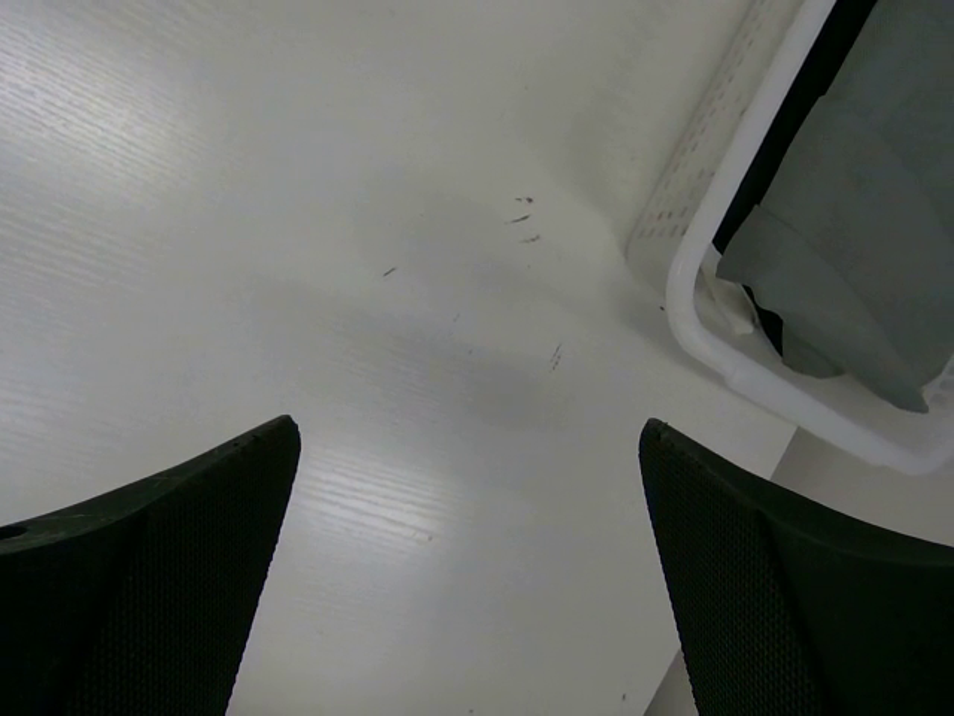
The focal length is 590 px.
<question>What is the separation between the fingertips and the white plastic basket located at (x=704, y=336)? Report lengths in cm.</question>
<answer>~16.4 centimetres</answer>
